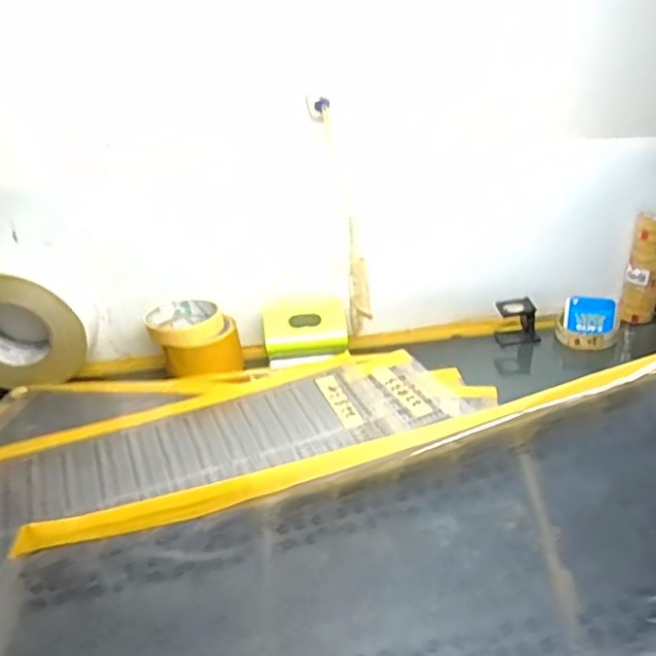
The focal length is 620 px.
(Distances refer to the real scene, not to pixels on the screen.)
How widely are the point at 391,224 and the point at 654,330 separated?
1.614 ft

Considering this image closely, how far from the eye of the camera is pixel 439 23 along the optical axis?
92.8 cm

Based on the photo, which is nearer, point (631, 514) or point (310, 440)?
point (631, 514)

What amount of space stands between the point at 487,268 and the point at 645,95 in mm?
358

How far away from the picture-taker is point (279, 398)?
72.0cm

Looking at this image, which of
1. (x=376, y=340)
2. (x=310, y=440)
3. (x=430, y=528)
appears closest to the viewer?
(x=430, y=528)

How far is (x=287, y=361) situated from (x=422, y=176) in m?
0.459

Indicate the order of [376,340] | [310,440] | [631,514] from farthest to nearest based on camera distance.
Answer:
[376,340] → [310,440] → [631,514]

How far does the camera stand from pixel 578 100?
0.894 meters

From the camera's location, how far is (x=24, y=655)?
0.434 metres

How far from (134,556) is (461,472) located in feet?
0.809

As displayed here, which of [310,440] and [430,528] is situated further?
[310,440]

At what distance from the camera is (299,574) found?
40.3 cm

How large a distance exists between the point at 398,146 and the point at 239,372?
50.0 centimetres

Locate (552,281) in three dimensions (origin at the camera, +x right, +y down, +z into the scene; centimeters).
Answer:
(37.7, -7.6, 99.7)

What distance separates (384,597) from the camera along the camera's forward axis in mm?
369

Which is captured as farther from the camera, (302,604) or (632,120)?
(632,120)

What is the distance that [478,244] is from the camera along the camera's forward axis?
1.075m

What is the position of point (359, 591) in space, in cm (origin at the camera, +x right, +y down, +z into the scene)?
(2.1, 16.9, 37.8)

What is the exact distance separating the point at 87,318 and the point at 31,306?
2.91 inches

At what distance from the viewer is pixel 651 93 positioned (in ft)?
2.755

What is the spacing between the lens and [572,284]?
96.2 centimetres

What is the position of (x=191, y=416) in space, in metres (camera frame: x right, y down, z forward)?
(-0.141, 0.101, 0.706)
